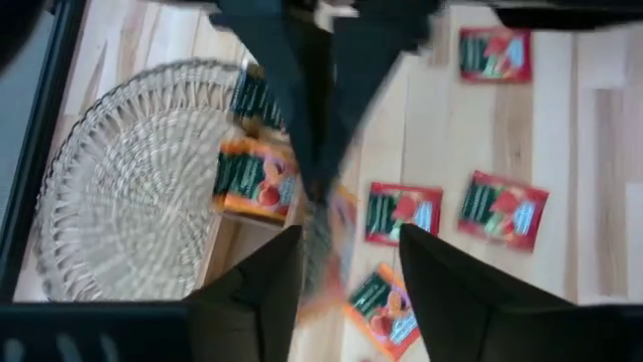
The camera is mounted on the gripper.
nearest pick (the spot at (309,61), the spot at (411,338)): the spot at (309,61)
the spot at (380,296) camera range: 333 mm
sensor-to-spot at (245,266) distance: 75 mm
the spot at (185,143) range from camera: 387 mm
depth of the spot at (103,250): 379 mm
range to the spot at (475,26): 366 mm
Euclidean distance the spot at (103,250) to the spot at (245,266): 392 mm
